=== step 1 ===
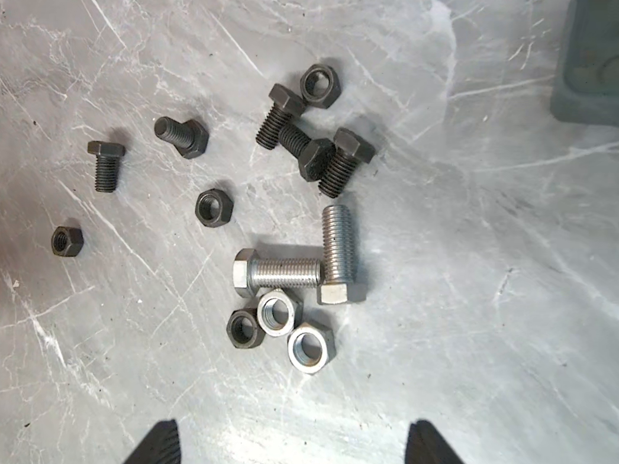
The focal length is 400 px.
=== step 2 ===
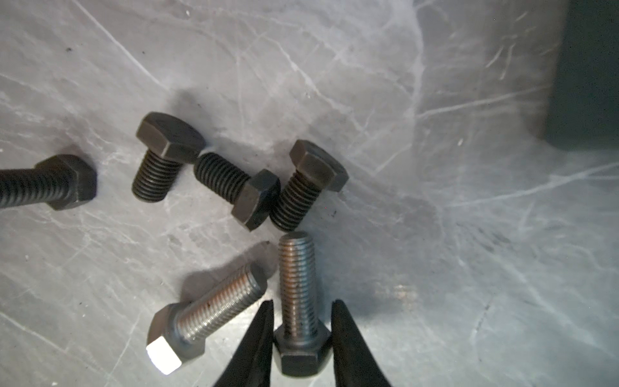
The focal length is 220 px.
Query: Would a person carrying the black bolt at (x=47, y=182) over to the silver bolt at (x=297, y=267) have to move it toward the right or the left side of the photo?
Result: Right
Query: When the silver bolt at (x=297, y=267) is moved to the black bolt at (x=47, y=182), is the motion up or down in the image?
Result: Up
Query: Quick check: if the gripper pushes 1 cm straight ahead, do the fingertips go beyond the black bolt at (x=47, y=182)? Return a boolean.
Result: False
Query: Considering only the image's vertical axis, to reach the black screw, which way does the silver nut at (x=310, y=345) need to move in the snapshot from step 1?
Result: Up
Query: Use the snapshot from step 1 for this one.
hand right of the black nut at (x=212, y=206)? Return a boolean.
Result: True
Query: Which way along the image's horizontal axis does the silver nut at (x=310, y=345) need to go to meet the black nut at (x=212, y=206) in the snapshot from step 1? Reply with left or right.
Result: Left
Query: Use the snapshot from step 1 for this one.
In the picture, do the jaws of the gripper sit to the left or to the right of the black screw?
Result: Right
